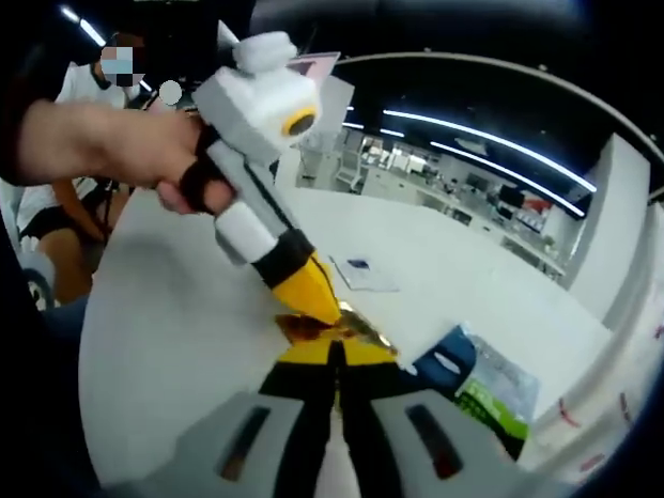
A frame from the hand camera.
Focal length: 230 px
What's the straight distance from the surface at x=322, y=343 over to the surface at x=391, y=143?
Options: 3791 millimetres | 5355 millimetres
5355 millimetres
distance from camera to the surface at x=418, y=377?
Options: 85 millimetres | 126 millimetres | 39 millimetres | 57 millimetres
126 millimetres
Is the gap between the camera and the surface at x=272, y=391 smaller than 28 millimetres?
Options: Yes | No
No
